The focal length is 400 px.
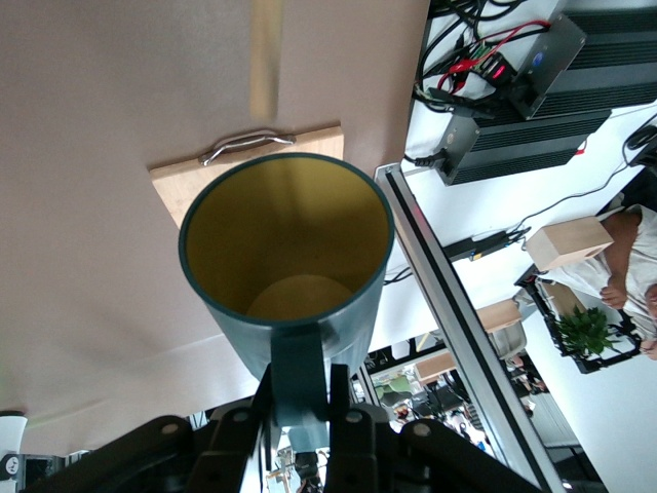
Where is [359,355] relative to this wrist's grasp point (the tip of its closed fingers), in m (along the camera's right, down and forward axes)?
(0.023, -0.014, 0.018)

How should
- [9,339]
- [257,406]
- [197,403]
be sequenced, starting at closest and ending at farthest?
1. [257,406]
2. [9,339]
3. [197,403]

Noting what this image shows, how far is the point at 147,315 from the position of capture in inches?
29.99

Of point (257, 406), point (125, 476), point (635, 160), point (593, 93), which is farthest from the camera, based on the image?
point (635, 160)

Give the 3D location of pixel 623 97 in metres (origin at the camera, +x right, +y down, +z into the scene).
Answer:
(0.419, -0.221, 0.566)

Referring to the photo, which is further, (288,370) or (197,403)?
(197,403)

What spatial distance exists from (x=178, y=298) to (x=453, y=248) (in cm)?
64.9

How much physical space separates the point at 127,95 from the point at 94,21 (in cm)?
7.1

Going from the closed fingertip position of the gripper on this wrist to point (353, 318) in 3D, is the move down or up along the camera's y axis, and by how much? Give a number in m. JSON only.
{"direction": "up", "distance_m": 0.037}

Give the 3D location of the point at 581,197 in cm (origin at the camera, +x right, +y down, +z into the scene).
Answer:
(63.4, -13.5, 100.2)

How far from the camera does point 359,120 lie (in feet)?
1.666

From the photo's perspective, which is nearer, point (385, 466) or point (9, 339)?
point (385, 466)

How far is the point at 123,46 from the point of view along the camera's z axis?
1.113 ft

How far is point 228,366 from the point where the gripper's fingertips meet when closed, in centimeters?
111.5

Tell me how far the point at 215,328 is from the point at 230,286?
2.539 ft

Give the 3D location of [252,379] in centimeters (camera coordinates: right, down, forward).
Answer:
(-28.5, 45.9, 141.7)

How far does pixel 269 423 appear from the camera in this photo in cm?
12.8

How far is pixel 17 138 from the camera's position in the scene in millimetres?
377

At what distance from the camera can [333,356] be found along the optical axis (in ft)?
0.522

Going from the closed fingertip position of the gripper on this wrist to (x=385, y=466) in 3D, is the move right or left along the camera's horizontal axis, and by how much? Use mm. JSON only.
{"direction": "right", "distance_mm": 25}

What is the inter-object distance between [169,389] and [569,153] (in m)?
1.203

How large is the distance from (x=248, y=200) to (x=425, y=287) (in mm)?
386

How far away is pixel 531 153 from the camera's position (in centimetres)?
61.9

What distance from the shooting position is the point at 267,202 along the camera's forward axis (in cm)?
19.0

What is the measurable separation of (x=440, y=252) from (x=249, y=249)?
386 mm

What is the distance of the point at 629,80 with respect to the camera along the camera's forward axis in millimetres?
539

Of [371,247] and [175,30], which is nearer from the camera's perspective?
[371,247]
